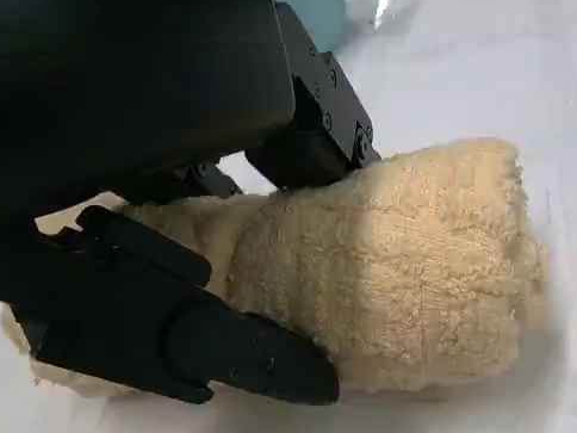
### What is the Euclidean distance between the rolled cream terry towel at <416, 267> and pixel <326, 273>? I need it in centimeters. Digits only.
2.2

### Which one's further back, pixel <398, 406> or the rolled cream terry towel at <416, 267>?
pixel <398, 406>

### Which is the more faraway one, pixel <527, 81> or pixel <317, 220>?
pixel <527, 81>

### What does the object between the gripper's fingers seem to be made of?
It seems to be made of soft, looped terry cloth.

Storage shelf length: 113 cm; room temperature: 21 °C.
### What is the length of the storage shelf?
The storage shelf is 113 cm long.

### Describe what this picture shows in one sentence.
A black robotic gripper has its fingers around a rolled, cream-coloured towel on a white surface.

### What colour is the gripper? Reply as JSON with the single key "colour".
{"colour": "black"}

